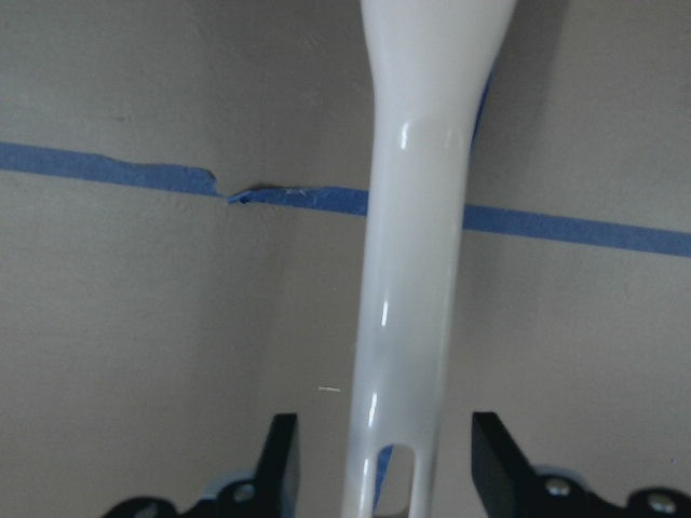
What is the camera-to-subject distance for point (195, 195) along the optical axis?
18.1 cm

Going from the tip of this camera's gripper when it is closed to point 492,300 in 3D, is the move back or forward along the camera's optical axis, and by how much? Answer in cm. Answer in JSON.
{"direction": "forward", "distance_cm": 4.5}

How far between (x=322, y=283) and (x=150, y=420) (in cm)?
10.8

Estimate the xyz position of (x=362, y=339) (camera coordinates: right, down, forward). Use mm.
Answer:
(3, 22, 132)

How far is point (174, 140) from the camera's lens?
17.2 cm

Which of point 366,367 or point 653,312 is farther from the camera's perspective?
point 653,312

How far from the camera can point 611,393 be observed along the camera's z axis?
0.755ft

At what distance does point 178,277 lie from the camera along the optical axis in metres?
0.20

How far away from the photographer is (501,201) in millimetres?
185

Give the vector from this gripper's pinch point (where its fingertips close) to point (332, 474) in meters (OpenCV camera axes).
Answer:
(-0.021, 0.049, 0.090)

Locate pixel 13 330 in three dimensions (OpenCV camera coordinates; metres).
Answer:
(-0.140, 0.031, 0.206)

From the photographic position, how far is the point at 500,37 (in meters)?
0.12

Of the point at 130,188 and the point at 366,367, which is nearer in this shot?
the point at 366,367

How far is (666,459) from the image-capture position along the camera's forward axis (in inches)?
9.89

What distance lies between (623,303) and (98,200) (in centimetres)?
21.1

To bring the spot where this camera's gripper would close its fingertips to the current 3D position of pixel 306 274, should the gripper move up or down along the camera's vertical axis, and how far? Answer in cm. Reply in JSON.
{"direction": "up", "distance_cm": 5.3}

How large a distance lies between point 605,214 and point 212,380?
17.6 cm

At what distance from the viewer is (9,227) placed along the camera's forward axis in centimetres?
18.5

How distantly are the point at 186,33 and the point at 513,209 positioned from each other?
0.420ft

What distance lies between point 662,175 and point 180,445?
0.774 ft

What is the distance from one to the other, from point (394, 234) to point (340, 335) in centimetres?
9.6

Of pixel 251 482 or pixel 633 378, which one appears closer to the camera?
pixel 251 482

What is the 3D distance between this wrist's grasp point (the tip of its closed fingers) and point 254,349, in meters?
0.08

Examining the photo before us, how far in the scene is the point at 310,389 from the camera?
0.22m

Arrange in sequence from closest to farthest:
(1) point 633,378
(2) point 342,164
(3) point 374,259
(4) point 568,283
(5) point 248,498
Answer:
(5) point 248,498, (3) point 374,259, (2) point 342,164, (4) point 568,283, (1) point 633,378

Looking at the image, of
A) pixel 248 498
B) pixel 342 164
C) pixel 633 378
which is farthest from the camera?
pixel 633 378

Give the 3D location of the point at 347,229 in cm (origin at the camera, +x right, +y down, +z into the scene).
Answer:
(-0.2, -1.0, 18.9)
